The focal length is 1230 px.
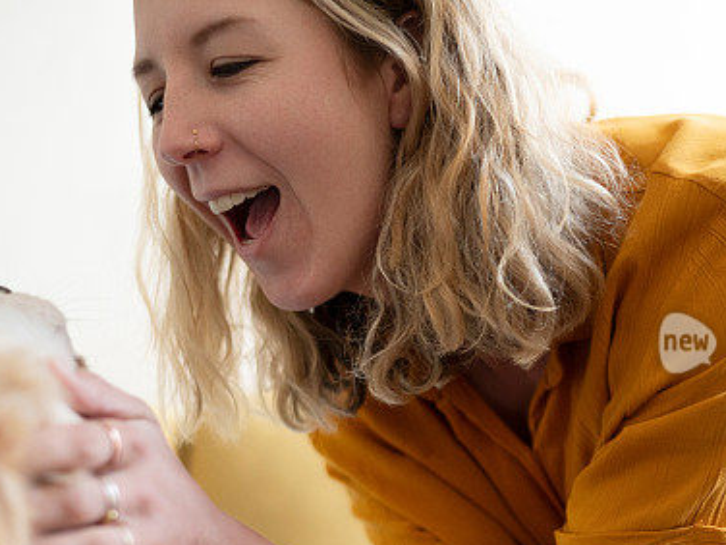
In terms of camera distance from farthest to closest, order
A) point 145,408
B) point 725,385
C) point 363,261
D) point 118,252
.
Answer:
point 118,252
point 363,261
point 725,385
point 145,408

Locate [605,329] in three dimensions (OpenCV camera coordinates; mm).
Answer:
(202, 48, 1029)

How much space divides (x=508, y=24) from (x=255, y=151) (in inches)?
10.8

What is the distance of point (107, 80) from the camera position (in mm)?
2557

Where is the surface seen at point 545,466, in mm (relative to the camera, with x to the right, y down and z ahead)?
(169, 180, 1133)

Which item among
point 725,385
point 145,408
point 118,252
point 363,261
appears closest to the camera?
point 145,408

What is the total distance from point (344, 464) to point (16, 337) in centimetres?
61

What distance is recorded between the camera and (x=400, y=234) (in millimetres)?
1045

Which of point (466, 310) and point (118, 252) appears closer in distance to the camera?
point (466, 310)

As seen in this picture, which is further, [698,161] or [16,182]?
[16,182]

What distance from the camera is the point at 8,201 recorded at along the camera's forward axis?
256 cm

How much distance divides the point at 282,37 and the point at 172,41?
0.09 meters

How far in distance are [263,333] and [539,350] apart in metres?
0.36

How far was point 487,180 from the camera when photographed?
102 centimetres

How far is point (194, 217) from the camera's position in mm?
1256

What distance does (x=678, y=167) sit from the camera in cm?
101

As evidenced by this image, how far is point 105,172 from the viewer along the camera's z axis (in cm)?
252

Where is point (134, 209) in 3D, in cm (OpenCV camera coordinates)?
(-47, -13, 249)

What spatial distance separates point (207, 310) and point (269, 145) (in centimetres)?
31

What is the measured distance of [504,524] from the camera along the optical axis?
3.89ft

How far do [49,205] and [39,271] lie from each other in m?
0.14

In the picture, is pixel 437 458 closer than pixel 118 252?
Yes

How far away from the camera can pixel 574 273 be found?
1.02 metres
